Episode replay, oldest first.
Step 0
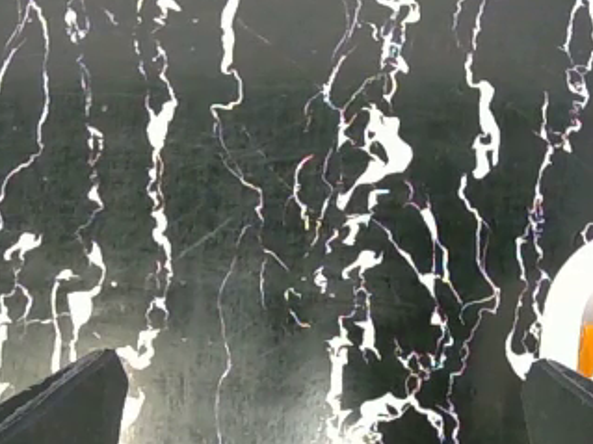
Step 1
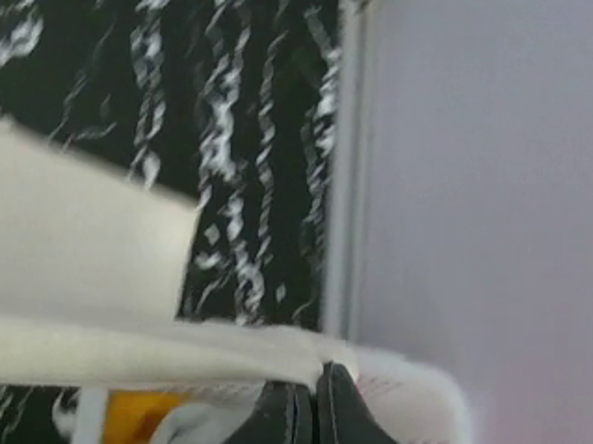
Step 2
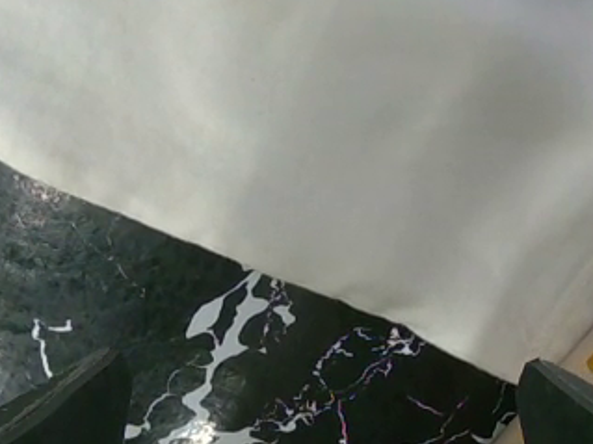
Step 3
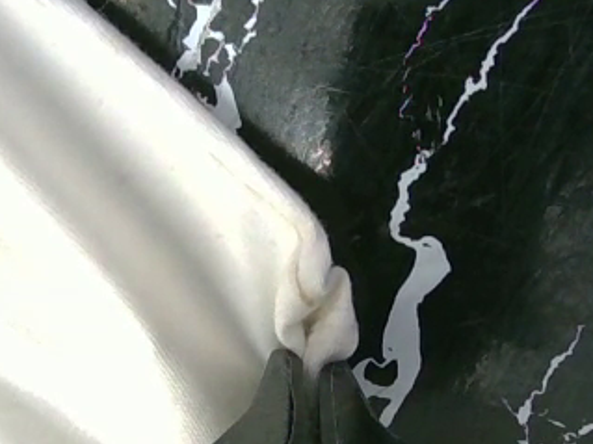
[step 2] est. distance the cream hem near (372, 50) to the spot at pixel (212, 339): 9.4 cm
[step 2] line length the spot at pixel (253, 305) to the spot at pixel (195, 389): 3.4 cm
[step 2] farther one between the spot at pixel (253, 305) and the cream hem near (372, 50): The spot at pixel (253, 305)
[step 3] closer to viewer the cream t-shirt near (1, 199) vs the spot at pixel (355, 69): The spot at pixel (355, 69)
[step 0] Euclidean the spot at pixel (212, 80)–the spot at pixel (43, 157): 10.5 cm
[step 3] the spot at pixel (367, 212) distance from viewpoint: 13.6 cm
